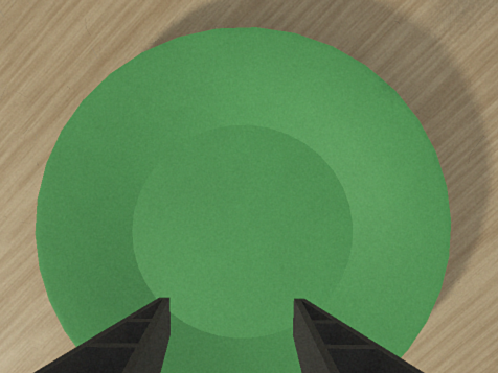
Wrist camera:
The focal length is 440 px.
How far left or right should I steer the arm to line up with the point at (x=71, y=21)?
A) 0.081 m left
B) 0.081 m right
A) 0.081 m left
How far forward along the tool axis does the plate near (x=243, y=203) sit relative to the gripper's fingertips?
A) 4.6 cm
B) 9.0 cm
B) 9.0 cm
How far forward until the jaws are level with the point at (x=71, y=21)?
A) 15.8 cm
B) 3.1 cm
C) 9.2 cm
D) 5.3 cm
C) 9.2 cm
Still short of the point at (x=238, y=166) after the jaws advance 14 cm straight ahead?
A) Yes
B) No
B) No
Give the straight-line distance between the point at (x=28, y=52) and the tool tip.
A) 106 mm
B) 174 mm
B) 174 mm
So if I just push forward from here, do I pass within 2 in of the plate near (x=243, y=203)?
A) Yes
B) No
A) Yes
